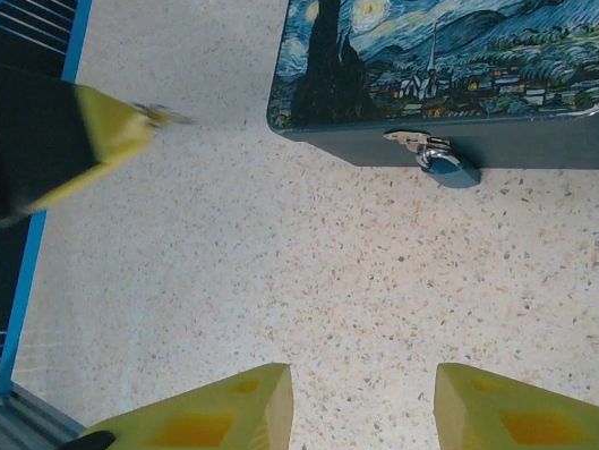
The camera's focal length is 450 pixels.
> Would a small move of the gripper to the camera's right take it farther from the padlock at <448, 166>?
No
> Should a planner that only sees the right half of the picture be able to grasp the padlock at <448, 166>?
Yes
